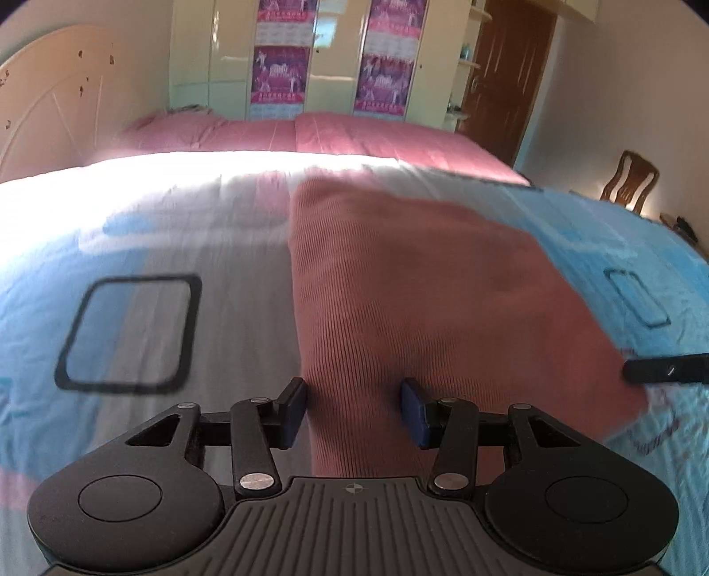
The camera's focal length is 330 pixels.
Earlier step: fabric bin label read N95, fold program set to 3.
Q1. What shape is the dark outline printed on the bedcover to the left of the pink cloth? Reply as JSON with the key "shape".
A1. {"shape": "rounded rectangle"}

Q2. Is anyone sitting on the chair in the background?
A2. No, it's empty

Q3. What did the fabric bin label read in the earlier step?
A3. N95

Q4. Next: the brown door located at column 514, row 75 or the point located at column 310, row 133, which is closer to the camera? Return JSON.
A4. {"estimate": "point located at column 310, row 133"}

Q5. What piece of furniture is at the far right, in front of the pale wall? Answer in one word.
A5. Chair

